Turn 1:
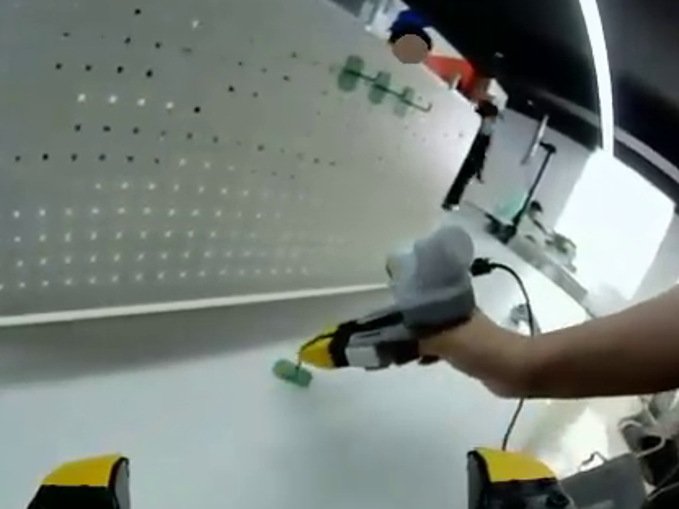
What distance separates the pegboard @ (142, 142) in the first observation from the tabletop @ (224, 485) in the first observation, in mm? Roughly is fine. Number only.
298
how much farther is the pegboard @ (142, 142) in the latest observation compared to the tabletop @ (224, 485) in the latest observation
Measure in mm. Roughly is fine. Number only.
38
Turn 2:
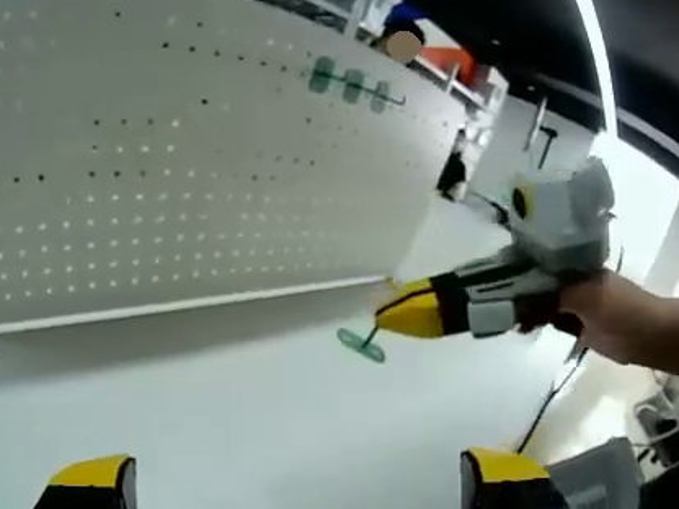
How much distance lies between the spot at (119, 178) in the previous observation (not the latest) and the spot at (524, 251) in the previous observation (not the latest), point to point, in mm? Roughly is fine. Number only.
3486
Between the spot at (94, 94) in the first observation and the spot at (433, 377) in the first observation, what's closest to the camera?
spot at (94, 94) in the first observation
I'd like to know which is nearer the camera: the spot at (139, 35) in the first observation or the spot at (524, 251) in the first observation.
spot at (139, 35) in the first observation
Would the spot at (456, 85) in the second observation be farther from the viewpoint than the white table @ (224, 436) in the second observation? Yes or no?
Yes.
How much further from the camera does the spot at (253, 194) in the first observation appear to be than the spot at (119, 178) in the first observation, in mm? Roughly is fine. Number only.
109
